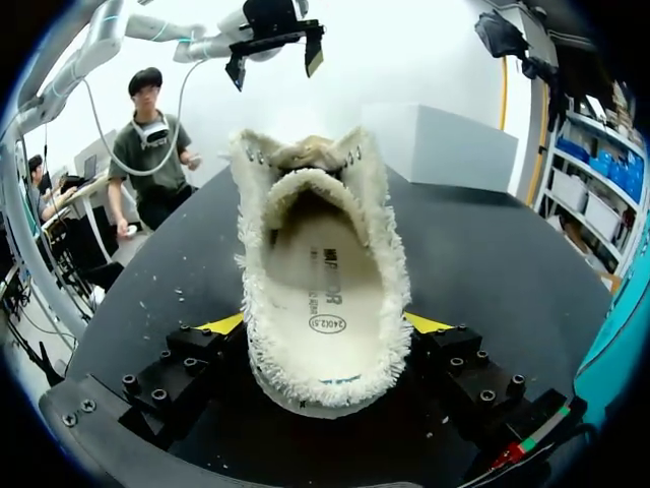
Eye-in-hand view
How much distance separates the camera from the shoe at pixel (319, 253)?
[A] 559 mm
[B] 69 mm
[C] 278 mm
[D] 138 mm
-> [D]
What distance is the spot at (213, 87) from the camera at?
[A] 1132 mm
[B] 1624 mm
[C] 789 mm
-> [A]
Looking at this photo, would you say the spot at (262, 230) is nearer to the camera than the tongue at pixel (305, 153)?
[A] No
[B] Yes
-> [B]
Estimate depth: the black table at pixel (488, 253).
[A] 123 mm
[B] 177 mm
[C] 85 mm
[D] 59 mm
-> [B]
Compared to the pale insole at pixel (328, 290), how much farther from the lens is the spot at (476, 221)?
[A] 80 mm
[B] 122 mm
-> [B]
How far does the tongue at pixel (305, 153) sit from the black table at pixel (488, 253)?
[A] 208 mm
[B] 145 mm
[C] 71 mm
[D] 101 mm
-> [A]
